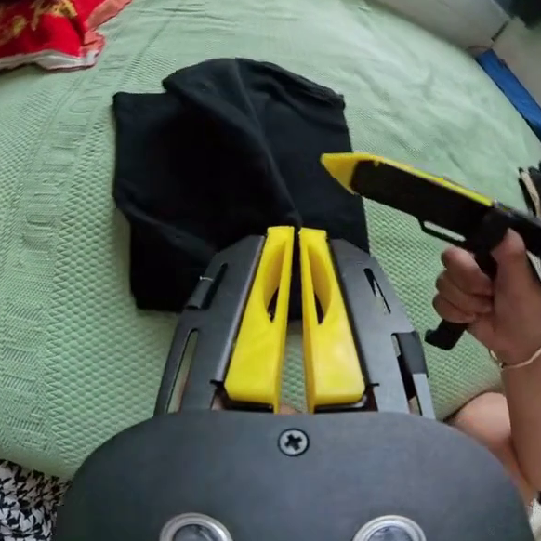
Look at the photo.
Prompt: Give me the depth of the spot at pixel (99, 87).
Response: 27.7 centimeters.

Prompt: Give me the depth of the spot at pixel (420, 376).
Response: 6.4 centimeters.

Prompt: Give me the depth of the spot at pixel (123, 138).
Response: 25.2 centimeters.

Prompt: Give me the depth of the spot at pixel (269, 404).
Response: 6.6 centimeters.

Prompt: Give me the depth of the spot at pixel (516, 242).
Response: 12.5 centimeters.

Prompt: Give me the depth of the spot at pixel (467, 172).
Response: 41.6 centimeters.

